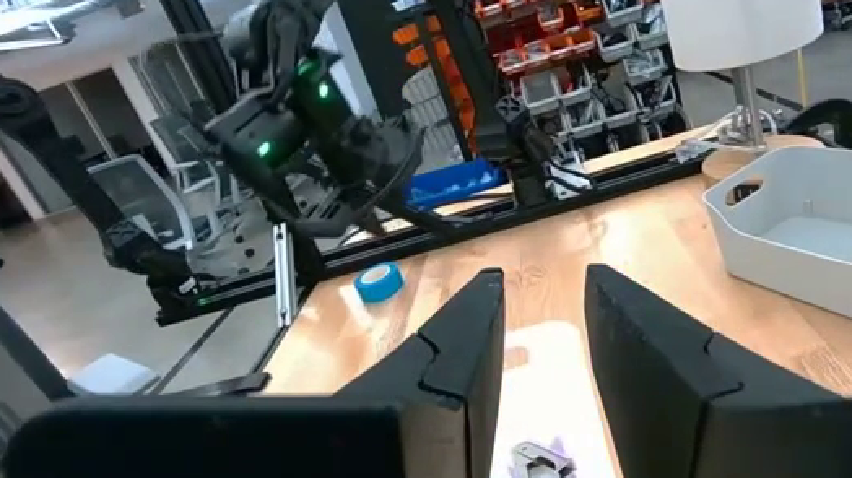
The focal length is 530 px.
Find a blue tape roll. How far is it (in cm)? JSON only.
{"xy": [379, 283], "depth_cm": 69.2}
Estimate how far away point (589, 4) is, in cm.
234.2
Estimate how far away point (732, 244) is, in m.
0.482
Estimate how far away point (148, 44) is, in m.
4.694
